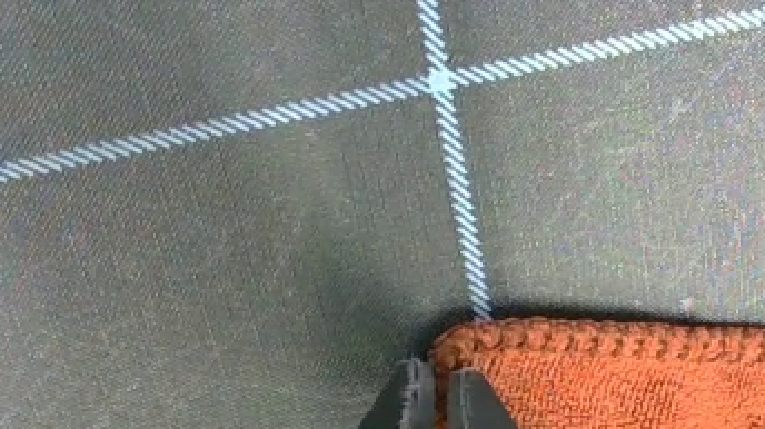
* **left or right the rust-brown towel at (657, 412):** right
